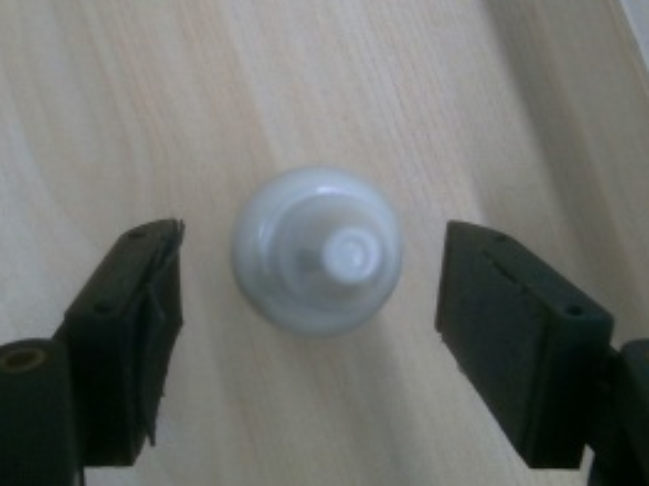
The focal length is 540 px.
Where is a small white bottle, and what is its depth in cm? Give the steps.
Pixel: (317, 243)
Edge pixels: (233, 251), (400, 251)
Size in pixels = 400 - 233 = 167 px
Physical size ≈ 4.4 cm
Depth = focal length * physical size / size in pixels = 540 * 4.4 / 167 = 14.2 cm
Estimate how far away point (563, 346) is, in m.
0.07
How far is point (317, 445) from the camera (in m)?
0.14
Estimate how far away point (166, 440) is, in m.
0.14
